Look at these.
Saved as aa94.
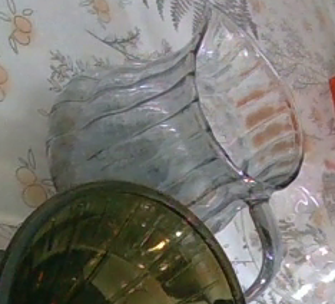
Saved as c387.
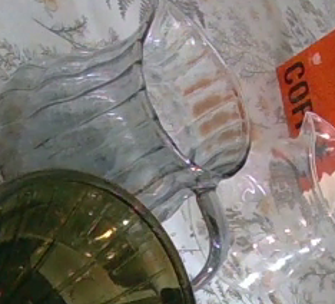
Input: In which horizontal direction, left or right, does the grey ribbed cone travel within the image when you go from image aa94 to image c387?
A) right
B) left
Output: B) left
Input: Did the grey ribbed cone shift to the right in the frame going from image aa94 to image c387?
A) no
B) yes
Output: A) no
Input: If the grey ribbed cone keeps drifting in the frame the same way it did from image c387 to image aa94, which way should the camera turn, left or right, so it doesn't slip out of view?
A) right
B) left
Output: A) right
